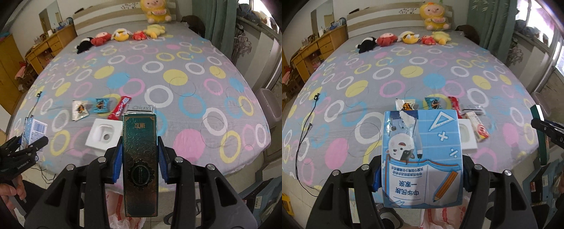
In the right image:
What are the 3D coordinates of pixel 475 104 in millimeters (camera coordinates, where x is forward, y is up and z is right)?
(377, 54, 208)

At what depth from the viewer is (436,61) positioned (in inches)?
21.67

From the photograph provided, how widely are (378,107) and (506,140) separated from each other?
18.31 inches

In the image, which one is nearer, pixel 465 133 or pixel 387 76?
pixel 465 133

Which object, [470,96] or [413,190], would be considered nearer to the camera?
[413,190]

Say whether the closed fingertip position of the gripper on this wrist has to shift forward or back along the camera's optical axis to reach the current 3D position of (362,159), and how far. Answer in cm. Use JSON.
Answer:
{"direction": "forward", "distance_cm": 11.3}

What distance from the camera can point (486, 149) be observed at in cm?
27.1

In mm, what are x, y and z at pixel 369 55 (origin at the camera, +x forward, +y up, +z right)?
(625, 465, -386)

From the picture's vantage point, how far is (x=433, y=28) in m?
1.111

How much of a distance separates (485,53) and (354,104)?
3.571 ft

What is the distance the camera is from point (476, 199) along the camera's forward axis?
4.1cm

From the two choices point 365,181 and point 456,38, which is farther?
point 456,38

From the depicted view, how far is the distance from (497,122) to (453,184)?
14.63 inches

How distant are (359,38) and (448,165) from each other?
1.759 meters

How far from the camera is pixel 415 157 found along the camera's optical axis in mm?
73

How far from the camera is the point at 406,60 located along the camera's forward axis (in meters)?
0.542

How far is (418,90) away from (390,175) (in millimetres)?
361

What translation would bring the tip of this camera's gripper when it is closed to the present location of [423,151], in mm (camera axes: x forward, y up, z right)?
(-55, 11, 2)

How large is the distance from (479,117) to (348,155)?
0.438m

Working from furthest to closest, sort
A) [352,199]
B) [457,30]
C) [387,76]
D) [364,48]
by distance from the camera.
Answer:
[457,30]
[364,48]
[387,76]
[352,199]

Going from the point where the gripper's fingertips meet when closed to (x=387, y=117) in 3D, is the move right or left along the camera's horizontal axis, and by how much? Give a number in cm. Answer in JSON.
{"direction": "left", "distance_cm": 2.7}

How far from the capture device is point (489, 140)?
0.949ft

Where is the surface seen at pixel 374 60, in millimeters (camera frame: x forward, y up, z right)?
(556, 356, -292)

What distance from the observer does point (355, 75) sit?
467 millimetres

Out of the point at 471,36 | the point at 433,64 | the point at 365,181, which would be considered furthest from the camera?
the point at 471,36

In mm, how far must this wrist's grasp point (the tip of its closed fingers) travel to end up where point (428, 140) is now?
56

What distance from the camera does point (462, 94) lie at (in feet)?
1.324
